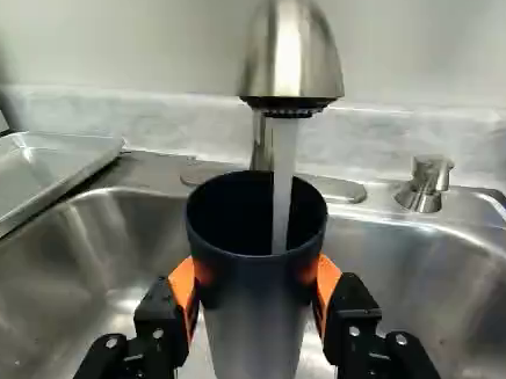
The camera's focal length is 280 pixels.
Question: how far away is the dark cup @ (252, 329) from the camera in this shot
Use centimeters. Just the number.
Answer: 13.5

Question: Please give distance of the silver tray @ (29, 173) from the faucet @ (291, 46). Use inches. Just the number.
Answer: 19.1

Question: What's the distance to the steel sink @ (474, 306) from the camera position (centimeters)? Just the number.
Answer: 30.7

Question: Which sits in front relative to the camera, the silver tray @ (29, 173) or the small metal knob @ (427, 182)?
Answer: small metal knob

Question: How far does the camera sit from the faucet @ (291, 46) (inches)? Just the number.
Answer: 4.7

